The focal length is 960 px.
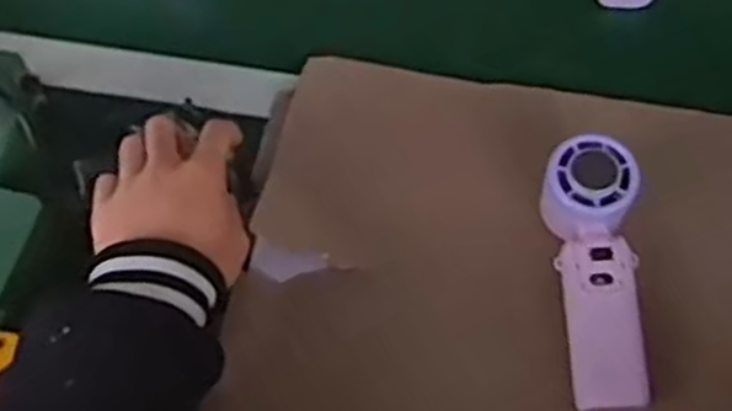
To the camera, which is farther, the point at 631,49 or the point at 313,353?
the point at 631,49

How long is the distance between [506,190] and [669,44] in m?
0.189

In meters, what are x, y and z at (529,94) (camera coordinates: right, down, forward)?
(0.116, -0.079, 0.677)

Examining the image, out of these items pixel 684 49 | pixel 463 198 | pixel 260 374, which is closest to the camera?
pixel 260 374

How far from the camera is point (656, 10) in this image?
725 mm

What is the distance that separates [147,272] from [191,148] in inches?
3.83

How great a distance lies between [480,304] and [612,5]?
0.267 meters

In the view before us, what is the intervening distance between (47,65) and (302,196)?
0.225 metres

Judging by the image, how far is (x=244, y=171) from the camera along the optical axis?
2.137 feet

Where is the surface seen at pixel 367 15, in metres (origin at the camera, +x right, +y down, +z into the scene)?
(0.001, -0.154, 0.775)

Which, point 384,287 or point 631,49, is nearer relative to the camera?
point 384,287

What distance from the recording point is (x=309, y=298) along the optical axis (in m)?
0.598

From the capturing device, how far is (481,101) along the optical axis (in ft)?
2.213

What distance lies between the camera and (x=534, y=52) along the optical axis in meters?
0.767

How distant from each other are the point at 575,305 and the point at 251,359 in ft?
0.640

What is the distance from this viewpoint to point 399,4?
0.778m

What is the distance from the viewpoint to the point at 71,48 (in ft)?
2.343

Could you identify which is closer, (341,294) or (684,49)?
(341,294)

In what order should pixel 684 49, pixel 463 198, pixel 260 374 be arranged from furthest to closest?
pixel 684 49 → pixel 463 198 → pixel 260 374

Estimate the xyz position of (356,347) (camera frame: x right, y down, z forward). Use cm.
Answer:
(-0.6, 8.8, 59.6)

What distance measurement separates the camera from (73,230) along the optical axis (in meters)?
0.586

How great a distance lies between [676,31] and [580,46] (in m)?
0.074

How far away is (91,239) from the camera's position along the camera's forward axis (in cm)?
56.9
